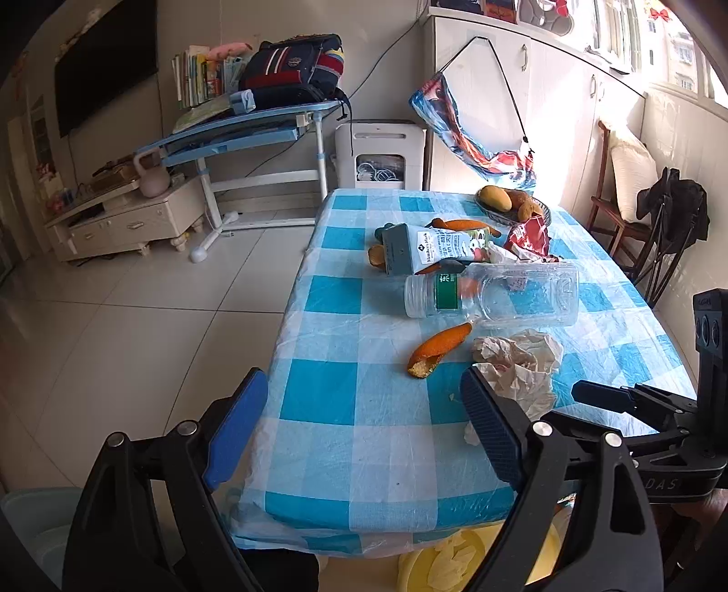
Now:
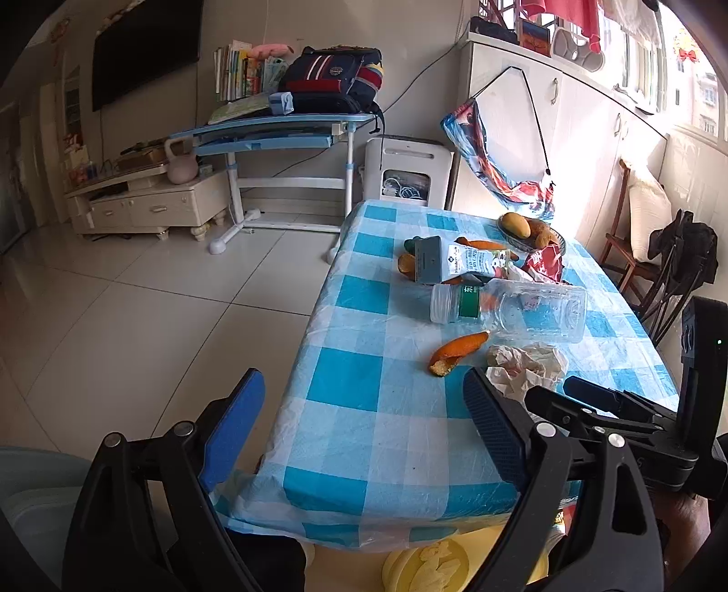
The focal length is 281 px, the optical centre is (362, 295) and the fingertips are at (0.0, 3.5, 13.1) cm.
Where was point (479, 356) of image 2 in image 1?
[463, 351]
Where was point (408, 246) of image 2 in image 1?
[378, 236]
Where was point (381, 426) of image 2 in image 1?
[360, 441]
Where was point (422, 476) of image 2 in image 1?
[407, 491]
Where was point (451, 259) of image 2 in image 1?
[422, 248]
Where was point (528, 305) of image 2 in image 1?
[514, 286]
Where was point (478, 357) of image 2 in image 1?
[462, 353]
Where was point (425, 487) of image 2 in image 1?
[412, 503]
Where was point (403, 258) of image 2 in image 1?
[374, 250]
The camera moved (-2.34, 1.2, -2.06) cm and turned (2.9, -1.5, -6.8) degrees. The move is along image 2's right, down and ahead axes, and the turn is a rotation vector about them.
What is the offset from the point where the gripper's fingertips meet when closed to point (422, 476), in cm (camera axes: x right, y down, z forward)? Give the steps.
Same point in image 1: (407, 491)
Lens distortion: too large to triangulate
Depth by eye: about 15.9 cm
Right of the camera: about 4.0 cm
Down from the camera: about 12.3 cm
From the fingertips = (right, down, depth) - fingertips = (4.0, 12.3, 15.9) - (0.0, 3.5, 13.1) = (4.0, 8.8, 2.8) cm
Is that point where the fingertips would close? no
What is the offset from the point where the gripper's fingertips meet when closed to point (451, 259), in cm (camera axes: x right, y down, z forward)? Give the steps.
Same point in image 1: (422, 248)
Lens distortion: too large to triangulate
Depth by eye: about 25.6 cm
Right of the camera: about 8.4 cm
Down from the camera: about -3.4 cm
From the fingertips = (right, down, depth) - fingertips = (8.4, -3.4, 25.6) - (0.0, 3.5, 13.1) = (8.4, -6.9, 12.5) cm
Is that point where the fingertips would close? no
